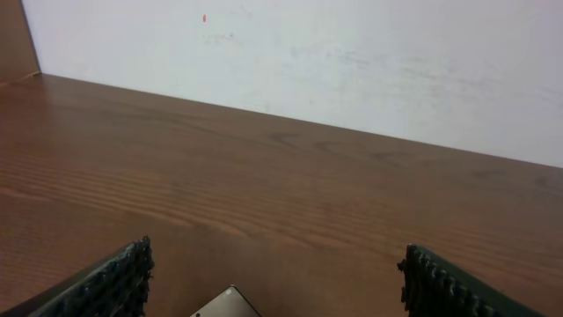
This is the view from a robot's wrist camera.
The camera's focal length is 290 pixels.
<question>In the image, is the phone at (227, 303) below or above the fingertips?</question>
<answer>In the image, the phone at (227, 303) is below the fingertips.</answer>
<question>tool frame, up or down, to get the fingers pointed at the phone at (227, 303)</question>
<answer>It's down.</answer>
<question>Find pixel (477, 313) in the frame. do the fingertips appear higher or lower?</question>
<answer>In the frame, the fingertips appear higher than pixel (477, 313).</answer>
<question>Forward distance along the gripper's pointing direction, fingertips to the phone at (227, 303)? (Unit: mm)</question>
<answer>91 mm or so.</answer>
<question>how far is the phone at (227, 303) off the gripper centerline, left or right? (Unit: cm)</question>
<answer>From here, 4.7 cm to the left.</answer>
